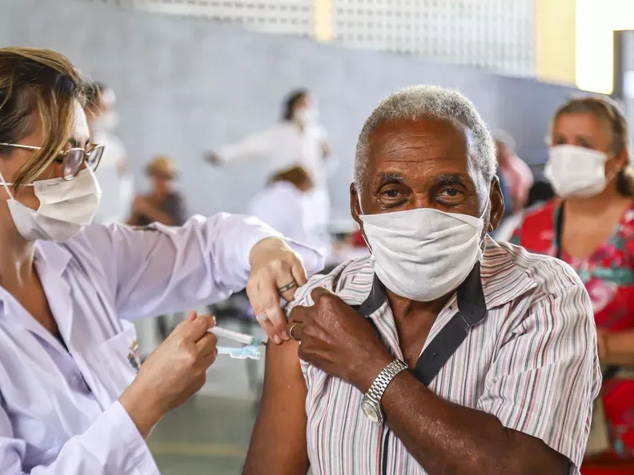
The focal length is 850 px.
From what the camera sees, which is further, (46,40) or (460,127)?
(46,40)

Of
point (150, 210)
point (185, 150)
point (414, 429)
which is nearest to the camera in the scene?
point (414, 429)

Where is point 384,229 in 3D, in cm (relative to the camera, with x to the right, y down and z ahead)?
(11, -1, 137)

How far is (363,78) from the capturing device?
11749mm

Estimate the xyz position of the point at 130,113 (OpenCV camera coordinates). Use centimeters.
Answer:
(-198, -132, 894)

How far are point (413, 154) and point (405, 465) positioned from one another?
1.61ft

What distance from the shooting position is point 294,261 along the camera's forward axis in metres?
1.78

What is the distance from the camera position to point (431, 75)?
1262 centimetres

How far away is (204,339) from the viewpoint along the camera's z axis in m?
1.60

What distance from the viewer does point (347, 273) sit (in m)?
1.57

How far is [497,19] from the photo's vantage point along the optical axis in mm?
15525

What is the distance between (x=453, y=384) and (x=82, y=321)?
88 cm

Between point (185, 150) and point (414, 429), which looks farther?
point (185, 150)

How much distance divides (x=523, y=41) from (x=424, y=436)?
15.7m

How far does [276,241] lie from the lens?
1.89 m

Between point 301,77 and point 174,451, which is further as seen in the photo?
point 301,77

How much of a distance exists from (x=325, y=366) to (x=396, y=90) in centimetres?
48

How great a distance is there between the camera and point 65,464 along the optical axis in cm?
147

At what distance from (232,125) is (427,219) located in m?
9.06

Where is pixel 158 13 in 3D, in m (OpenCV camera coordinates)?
(-1.73, -2.45, 9.28)

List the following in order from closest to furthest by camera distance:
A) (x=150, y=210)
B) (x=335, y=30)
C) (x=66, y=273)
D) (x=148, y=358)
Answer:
(x=148, y=358)
(x=66, y=273)
(x=150, y=210)
(x=335, y=30)

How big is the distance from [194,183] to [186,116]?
0.79 m

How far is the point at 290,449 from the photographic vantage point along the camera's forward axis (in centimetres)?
147
